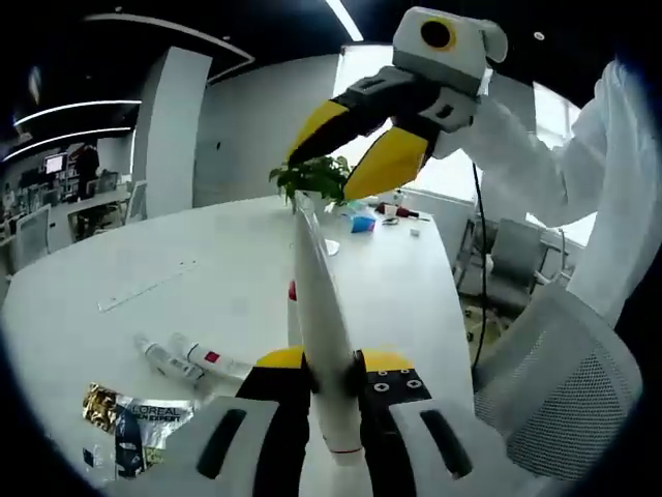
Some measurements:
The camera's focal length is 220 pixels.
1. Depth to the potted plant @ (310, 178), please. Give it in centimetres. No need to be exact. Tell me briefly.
87 cm, roughly.
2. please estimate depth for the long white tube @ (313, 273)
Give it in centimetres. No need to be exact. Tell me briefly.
About 8 cm from the camera.
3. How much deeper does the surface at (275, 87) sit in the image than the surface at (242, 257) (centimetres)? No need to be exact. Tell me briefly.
By about 190 cm.
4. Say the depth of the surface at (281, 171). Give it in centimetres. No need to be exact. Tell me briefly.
It's 92 cm away.
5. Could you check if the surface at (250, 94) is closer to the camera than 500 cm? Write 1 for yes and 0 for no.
1
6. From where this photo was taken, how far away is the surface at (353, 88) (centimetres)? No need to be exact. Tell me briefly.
Looks like 12 cm.
